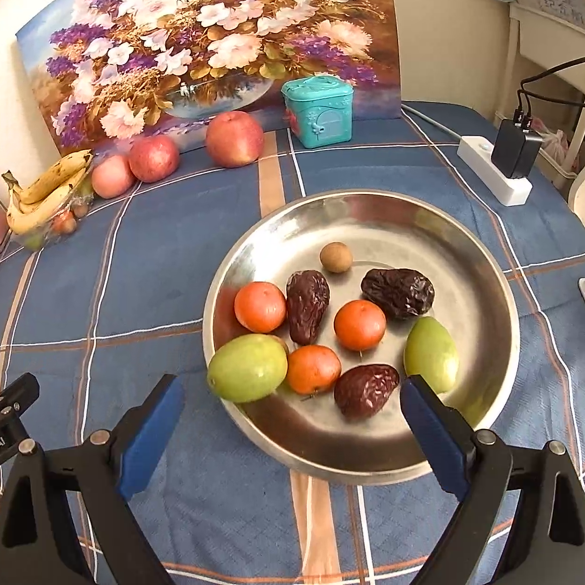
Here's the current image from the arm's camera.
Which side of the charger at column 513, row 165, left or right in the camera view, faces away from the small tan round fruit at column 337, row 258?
Right
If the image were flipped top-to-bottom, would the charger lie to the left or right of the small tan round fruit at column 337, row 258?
Right
